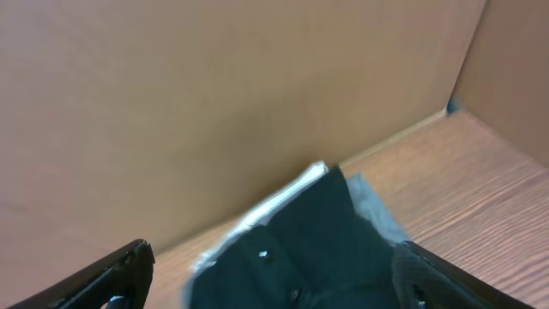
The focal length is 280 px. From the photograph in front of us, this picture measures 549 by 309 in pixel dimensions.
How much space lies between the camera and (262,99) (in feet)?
1.15

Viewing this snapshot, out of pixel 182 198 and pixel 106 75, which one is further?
pixel 182 198

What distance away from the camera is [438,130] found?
1.641ft

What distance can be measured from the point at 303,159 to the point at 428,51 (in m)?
0.25

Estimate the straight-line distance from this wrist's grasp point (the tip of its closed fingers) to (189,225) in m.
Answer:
0.41

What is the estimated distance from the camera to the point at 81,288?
0.06m

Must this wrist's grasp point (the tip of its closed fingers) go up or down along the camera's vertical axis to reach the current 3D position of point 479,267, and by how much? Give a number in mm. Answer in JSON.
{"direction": "down", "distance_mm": 114}

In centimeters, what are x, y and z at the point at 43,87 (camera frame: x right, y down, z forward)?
(-19.8, -5.7, 23.9)

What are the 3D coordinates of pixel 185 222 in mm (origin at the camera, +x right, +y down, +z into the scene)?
(-143, 115, 459)

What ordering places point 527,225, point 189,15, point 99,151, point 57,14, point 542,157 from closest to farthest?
1. point 57,14
2. point 189,15
3. point 99,151
4. point 527,225
5. point 542,157

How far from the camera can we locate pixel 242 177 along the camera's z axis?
1.443 feet

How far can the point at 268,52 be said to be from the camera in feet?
1.01

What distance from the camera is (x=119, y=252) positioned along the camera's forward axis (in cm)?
7.9

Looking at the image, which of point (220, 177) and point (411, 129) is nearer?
point (220, 177)

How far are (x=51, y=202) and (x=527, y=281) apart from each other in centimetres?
58.1

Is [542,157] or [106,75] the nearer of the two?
[106,75]

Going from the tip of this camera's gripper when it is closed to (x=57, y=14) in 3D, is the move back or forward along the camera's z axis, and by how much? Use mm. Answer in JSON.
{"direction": "forward", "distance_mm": 115}

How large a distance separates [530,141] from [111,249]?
0.67 meters

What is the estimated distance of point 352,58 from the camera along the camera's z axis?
36.7 cm

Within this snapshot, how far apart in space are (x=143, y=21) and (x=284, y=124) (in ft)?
0.72

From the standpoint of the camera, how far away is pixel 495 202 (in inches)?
15.92

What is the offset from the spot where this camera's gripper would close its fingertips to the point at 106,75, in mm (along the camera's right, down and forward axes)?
(-152, -107, 159)

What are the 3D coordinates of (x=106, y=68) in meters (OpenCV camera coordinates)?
(-0.150, -0.077, 0.250)

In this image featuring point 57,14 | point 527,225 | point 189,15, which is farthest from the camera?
point 527,225

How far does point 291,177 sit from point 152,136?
0.841 feet

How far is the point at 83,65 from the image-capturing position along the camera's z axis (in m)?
0.24

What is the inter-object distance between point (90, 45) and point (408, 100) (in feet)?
1.51
